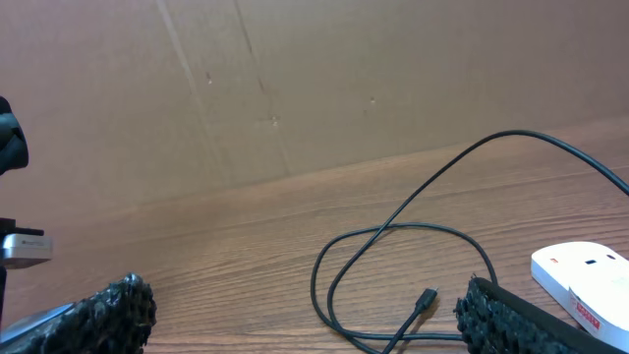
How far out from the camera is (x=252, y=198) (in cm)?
61.9

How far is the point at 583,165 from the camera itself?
0.42 metres

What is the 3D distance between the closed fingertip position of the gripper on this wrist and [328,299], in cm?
25.9

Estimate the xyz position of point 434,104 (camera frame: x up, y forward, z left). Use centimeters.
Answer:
(12.8, 57.3, -22.2)

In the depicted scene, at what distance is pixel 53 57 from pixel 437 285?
0.80 metres

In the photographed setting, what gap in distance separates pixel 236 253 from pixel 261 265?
6.2 cm

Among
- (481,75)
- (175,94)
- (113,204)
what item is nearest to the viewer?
(481,75)

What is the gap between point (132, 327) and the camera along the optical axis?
84 mm

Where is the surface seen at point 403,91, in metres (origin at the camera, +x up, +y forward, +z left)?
(0.151, 0.572, -0.165)

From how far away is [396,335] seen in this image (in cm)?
26.8

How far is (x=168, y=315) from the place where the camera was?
0.39 metres

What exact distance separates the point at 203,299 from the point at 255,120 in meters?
0.36

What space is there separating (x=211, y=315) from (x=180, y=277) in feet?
0.36

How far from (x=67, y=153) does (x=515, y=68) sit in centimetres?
93.6

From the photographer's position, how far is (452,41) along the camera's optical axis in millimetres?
529

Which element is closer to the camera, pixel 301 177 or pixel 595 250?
pixel 595 250

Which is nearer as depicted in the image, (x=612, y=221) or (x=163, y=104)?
(x=612, y=221)

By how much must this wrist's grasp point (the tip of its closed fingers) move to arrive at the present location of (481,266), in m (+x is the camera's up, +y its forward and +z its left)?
(-0.058, 0.227, -0.172)

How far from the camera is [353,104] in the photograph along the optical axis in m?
0.59

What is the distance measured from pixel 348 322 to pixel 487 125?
45.4 cm

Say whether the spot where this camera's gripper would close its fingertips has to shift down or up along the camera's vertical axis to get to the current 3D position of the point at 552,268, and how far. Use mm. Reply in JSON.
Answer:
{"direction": "down", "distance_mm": 44}

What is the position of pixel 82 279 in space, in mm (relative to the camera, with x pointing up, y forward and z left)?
(-170, 516, 375)

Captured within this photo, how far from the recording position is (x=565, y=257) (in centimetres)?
27.5

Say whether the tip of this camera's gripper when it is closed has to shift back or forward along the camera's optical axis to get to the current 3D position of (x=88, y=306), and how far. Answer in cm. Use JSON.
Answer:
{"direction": "back", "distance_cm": 2.3}

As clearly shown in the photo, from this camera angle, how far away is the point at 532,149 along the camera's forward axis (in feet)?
1.63

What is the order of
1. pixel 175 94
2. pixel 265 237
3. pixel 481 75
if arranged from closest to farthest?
1. pixel 265 237
2. pixel 481 75
3. pixel 175 94

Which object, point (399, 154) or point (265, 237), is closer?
point (265, 237)
